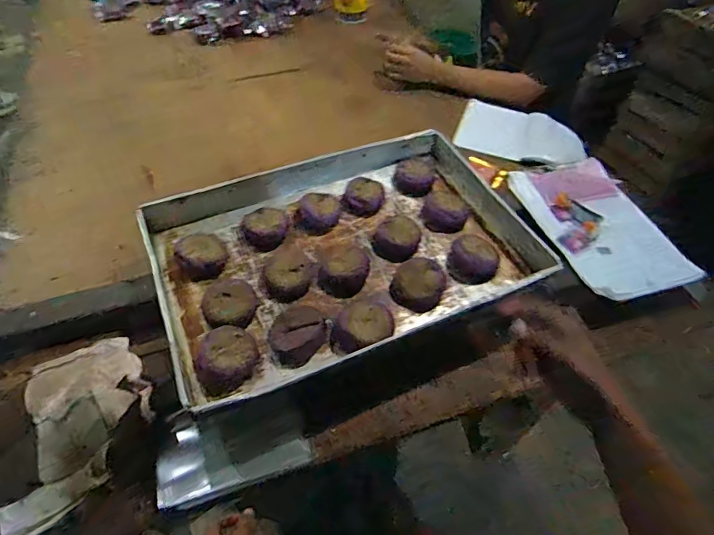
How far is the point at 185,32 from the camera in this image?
1.404 metres

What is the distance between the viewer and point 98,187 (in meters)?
0.990

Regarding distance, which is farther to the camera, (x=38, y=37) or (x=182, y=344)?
(x=38, y=37)

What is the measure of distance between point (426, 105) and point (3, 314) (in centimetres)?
94.7

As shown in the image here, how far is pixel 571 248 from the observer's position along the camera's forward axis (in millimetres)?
874

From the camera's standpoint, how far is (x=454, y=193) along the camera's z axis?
939 mm

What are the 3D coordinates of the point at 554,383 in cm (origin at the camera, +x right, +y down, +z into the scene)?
(19.5, 11.4, 48.1)

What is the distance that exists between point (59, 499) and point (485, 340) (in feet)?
1.953

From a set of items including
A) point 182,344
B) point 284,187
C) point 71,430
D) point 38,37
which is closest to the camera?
point 71,430

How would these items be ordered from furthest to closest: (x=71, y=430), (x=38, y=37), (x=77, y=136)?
(x=38, y=37) > (x=77, y=136) > (x=71, y=430)

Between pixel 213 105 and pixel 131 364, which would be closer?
pixel 131 364

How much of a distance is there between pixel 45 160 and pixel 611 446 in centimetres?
116.0

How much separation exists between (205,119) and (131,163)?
201 millimetres

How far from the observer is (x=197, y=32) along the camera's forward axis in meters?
1.392

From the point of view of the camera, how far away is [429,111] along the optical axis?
3.756 feet

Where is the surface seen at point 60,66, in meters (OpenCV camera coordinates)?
(-0.822, -0.556, 1.281)

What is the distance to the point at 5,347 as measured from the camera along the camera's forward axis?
705 millimetres

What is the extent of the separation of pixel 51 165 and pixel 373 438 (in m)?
0.895

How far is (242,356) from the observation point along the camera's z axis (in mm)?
676

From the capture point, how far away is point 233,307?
73.4cm

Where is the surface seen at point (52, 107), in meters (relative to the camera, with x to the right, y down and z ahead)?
(-0.759, -0.400, 1.157)

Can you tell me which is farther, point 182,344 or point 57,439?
point 182,344

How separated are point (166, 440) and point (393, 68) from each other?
972mm
